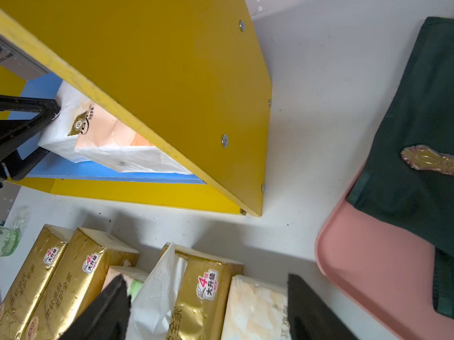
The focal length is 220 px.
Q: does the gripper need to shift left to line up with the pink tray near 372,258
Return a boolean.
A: false
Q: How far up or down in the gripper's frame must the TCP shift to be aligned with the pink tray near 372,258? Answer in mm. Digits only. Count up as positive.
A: -94
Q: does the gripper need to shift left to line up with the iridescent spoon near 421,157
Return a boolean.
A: false
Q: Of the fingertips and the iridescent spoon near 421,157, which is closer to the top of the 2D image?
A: the iridescent spoon near 421,157
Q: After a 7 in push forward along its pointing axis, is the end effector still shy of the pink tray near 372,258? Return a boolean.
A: false
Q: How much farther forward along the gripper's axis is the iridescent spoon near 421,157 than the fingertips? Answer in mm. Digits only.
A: 142
